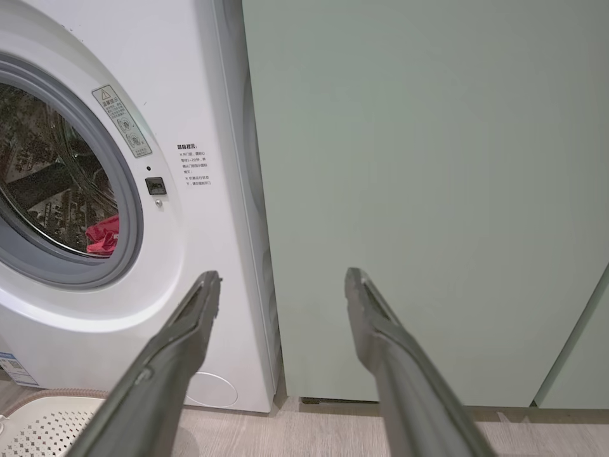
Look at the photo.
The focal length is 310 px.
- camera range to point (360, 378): 0.51 metres.
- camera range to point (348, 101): 0.31 metres.
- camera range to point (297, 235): 0.38 metres.
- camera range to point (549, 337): 0.45 metres.
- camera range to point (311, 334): 0.47 metres.
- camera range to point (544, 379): 0.50 metres.
